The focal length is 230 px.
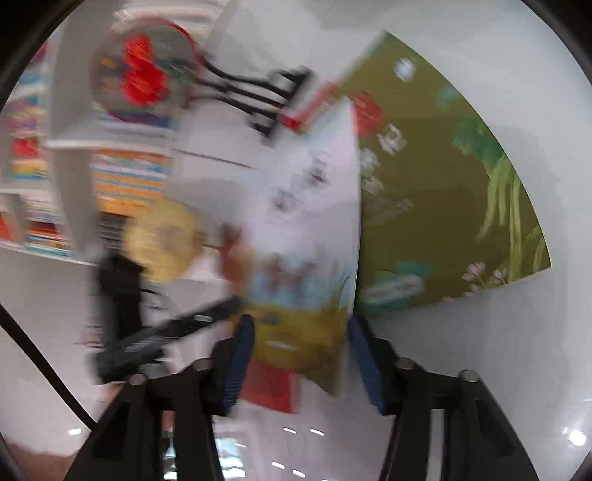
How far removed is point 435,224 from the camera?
94 mm

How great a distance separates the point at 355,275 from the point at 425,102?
0.117 metres

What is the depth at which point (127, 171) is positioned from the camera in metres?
0.433

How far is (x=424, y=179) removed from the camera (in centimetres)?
9.9

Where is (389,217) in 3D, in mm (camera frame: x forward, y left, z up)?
(120, -51, 25)

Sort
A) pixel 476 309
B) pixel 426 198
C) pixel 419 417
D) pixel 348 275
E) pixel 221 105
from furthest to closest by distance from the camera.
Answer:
pixel 221 105, pixel 348 275, pixel 426 198, pixel 476 309, pixel 419 417

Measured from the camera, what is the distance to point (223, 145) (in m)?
0.425

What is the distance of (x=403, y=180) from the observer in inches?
4.44

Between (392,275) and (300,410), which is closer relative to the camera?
(392,275)

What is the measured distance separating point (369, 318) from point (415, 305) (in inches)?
1.45

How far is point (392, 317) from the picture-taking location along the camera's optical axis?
116 mm

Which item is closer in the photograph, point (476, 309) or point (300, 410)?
point (476, 309)

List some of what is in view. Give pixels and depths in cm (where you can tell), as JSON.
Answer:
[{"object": "white bookshelf", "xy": [66, 147]}, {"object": "olive green book", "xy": [444, 192], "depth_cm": 8.9}]

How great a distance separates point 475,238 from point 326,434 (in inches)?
6.67

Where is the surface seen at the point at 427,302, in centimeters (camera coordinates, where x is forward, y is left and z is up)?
(9.4, -6.1, -1.9)

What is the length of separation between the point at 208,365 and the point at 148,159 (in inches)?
22.64

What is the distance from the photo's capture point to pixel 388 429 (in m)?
0.098

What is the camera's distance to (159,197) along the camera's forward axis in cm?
52.7
